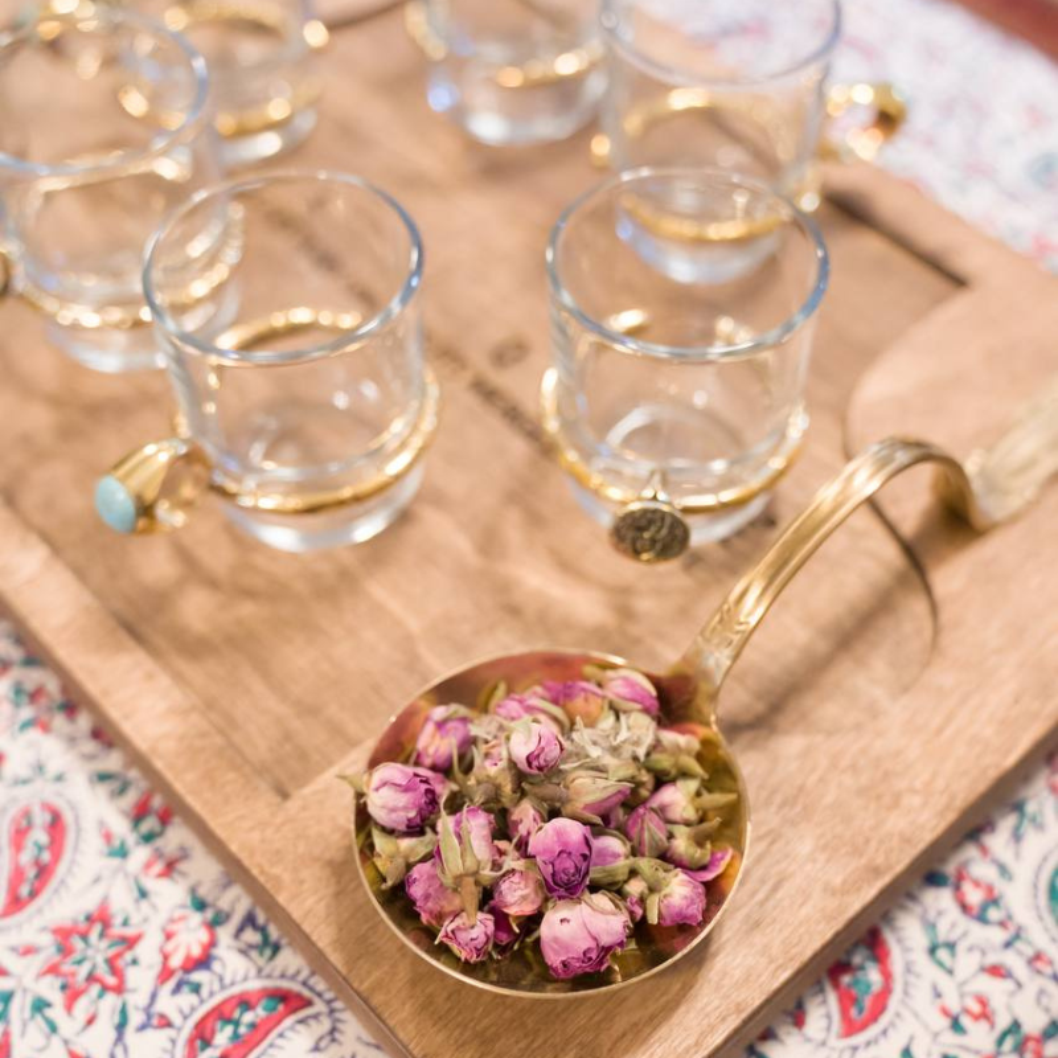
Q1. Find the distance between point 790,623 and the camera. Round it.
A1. 46 cm.

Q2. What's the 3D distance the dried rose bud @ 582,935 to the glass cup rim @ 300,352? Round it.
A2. 14 cm.

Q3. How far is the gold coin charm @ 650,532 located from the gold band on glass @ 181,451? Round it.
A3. 10 cm.

